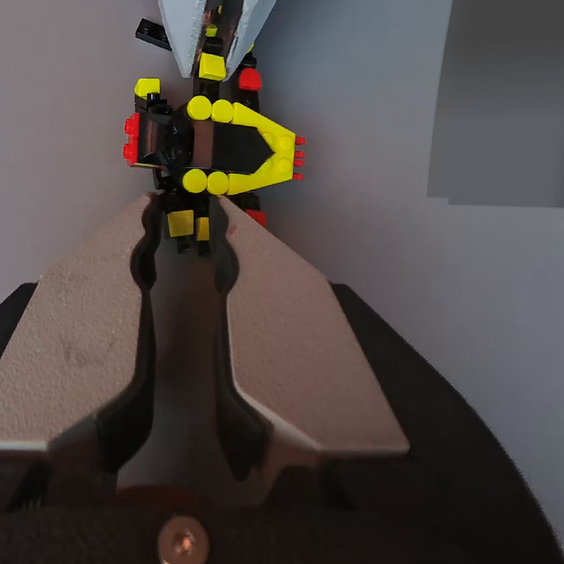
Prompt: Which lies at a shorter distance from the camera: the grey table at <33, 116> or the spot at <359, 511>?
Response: The spot at <359, 511>

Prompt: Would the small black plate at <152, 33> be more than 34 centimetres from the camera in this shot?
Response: Nope

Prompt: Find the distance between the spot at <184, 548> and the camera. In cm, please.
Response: 5.5 centimetres

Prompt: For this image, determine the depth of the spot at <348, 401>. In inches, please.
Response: 3.0 inches

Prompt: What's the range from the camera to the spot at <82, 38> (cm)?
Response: 15.4 centimetres

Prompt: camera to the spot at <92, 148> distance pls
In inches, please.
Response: 5.8 inches

